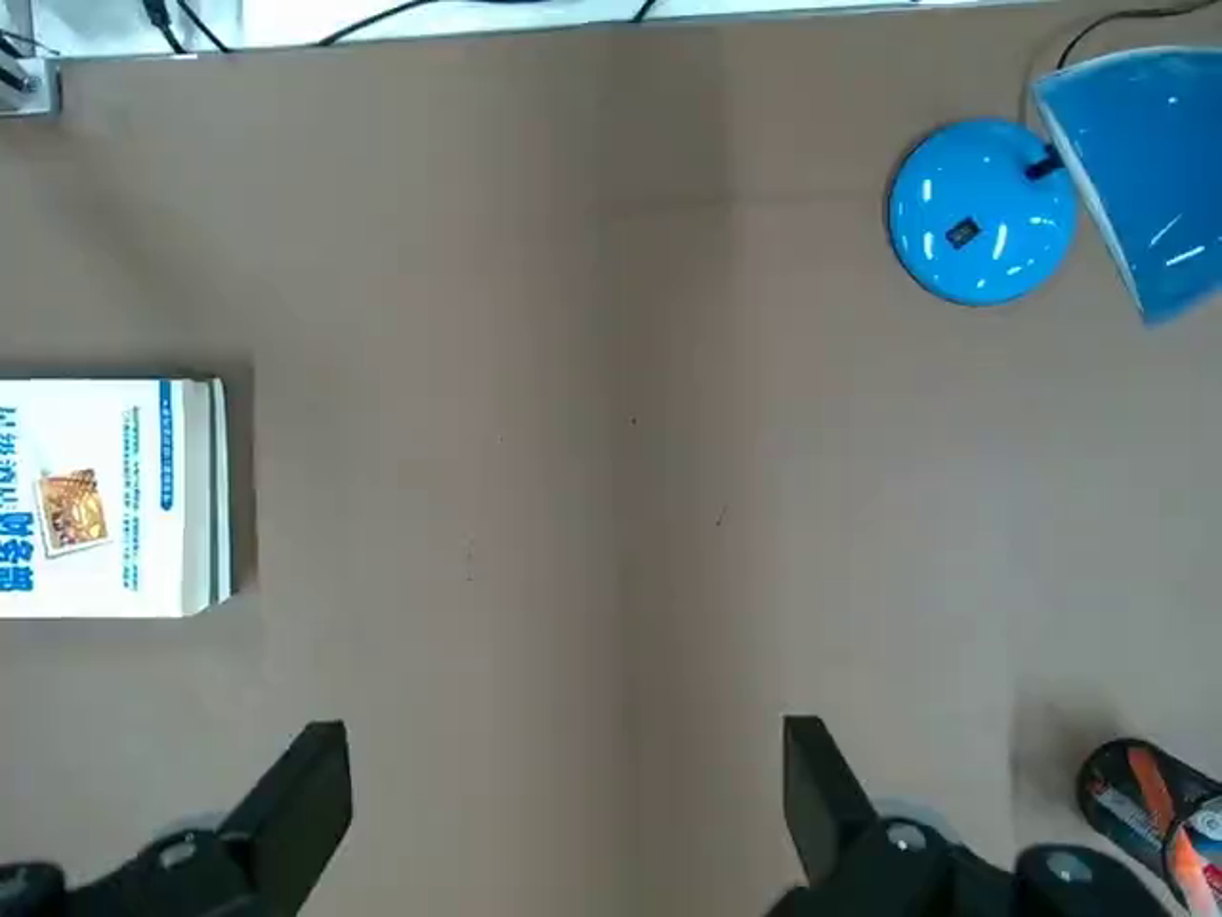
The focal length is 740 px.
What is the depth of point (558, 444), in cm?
57.0
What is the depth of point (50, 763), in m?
0.574
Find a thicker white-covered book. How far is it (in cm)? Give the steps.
Position in the image: (111, 463)
Opposite edges: (115, 381), (115, 618)
Size in the image = 618 − 381 = 237 px
True size ≈ 16.6 cm
Depth = focal length × true size / size in the image = 740 × 16.6 / 237 = 51.8 cm
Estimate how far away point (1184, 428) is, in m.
0.571
